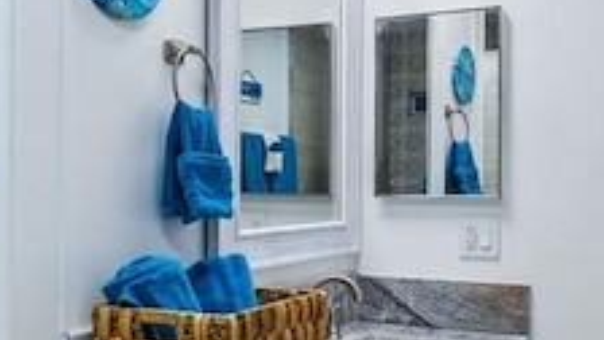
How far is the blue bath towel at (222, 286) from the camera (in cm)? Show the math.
Edges: (194, 292), (253, 275)
Actual size ≈ 13.2 cm
Size in pixels = √((253 - 194)² + (292 - 275)²) = 61 px
Focal length ≈ 810 px
Depth = focal length · actual size / size in pixels = 810 · 13.2 / 61 = 175.3 cm
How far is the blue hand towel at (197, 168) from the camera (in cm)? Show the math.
Edges: (195, 103), (189, 223)
Actual size ≈ 26.0 cm
Size in pixels = √((195 - 189)² + (223 - 103)²) = 120 px
Depth = focal length · actual size / size in pixels = 810 · 26.0 / 120 = 175.5 cm
